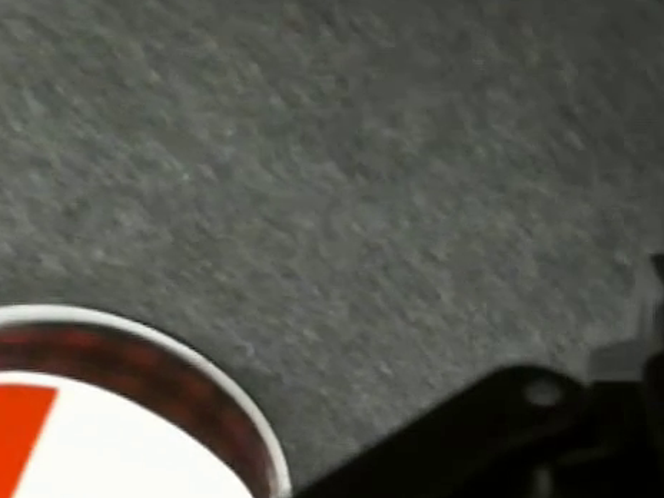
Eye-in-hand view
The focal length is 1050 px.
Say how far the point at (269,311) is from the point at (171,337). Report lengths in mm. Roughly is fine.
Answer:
23 mm
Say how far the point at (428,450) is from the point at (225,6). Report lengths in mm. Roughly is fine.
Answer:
126 mm
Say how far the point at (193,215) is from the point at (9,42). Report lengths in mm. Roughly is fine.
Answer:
49 mm
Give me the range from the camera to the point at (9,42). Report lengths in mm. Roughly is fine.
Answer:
219 mm
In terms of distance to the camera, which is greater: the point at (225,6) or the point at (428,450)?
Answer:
the point at (225,6)
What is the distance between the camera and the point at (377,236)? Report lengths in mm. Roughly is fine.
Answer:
229 mm
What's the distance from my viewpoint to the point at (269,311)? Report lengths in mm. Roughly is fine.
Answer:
241 mm
